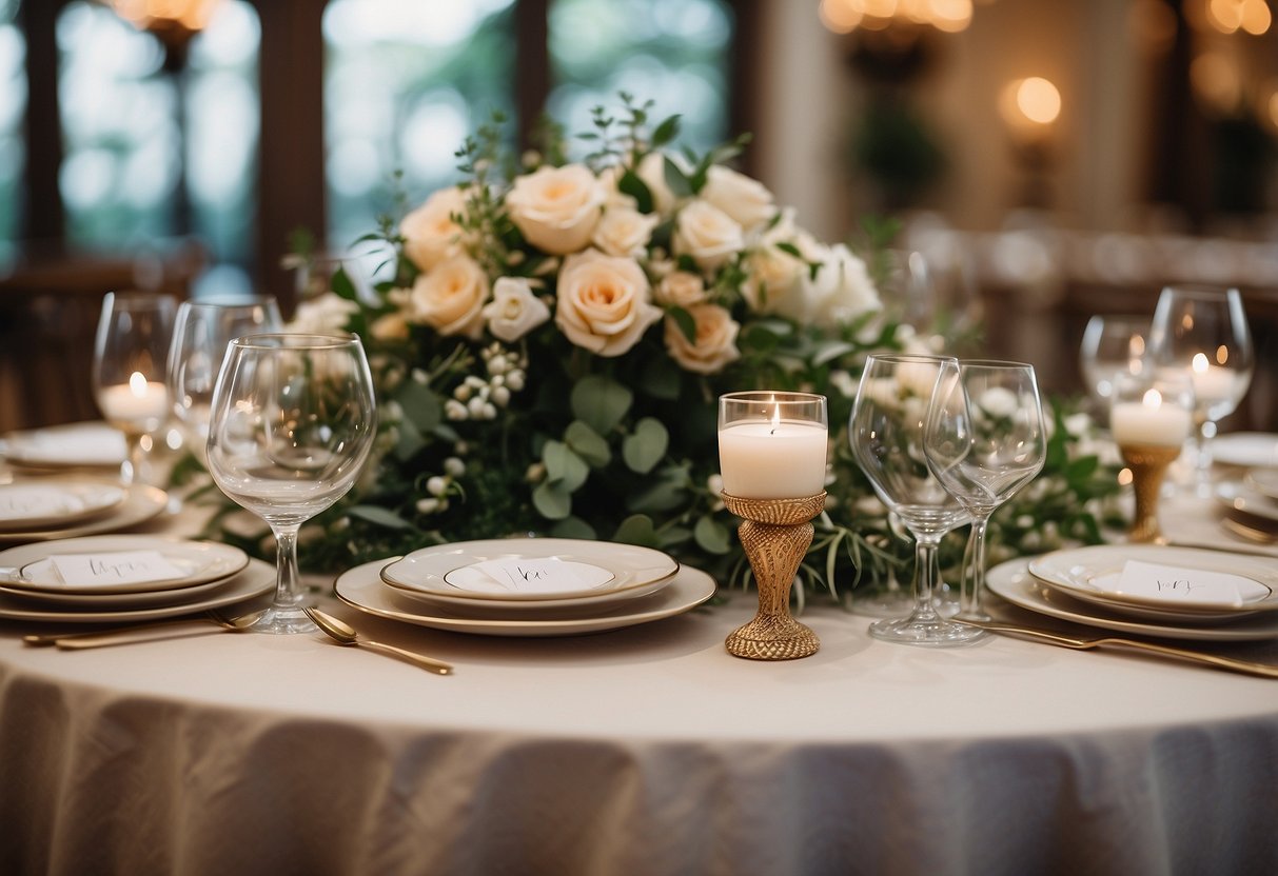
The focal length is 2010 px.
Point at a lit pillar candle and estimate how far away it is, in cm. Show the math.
Position in the image: (773, 457)
Edge pixels: (720, 459), (824, 456)
Apparent size = √((824 - 720)² + (459 - 456)²) = 104 px
Actual size ≈ 7.4 cm
Depth = focal length × actual size / apparent size = 2010 × 7.4 / 104 = 143.0 cm
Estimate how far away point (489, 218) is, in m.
1.701
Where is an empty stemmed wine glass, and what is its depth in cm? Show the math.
Position in the image: (290, 439)
Edge pixels: (275, 631), (298, 335)
Apparent size = √((298 - 275)² + (631 - 335)²) = 297 px
Actual size ≈ 21.6 cm
Depth = focal length × actual size / apparent size = 2010 × 21.6 / 297 = 146.2 cm
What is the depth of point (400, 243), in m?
1.752
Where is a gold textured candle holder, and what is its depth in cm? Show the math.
Position in the image: (774, 575)
Edge pixels: (771, 659), (775, 499)
Apparent size = √((775 - 771)² + (659 - 499)²) = 160 px
Actual size ≈ 11.4 cm
Depth = focal length × actual size / apparent size = 2010 × 11.4 / 160 = 143.2 cm
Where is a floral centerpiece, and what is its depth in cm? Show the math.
Position in the image: (615, 356)
Edge pixels: (295, 318), (1094, 459)
Apparent size = √((1094 - 295)² + (459 - 318)²) = 811 px
Actual size ≈ 68.7 cm
Depth = focal length × actual size / apparent size = 2010 × 68.7 / 811 = 170.3 cm
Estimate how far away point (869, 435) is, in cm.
149.5
